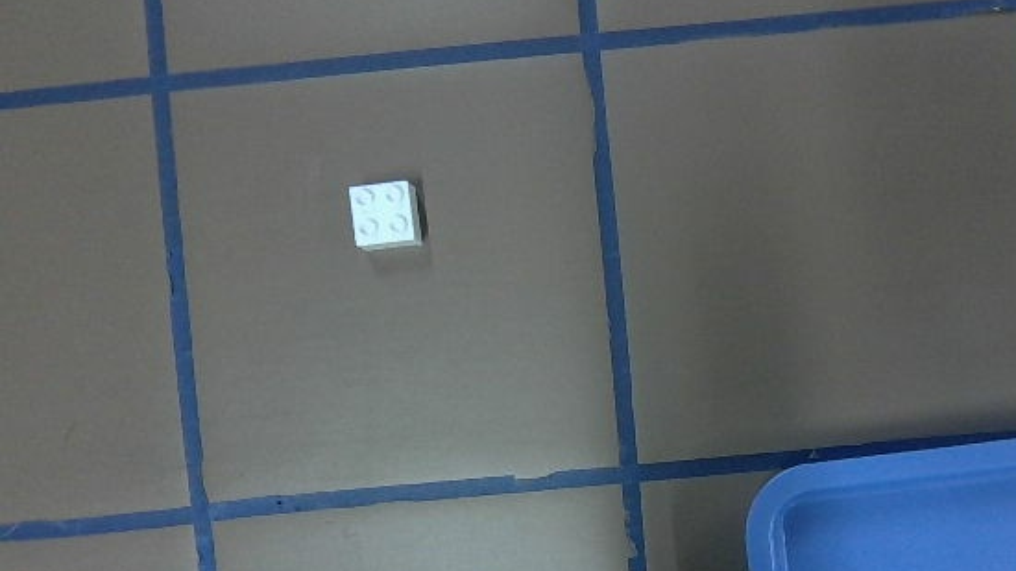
### What does the white block at pixel (383, 207) measure across in centimeters? A rough figure will do. Spell it out.
three centimetres

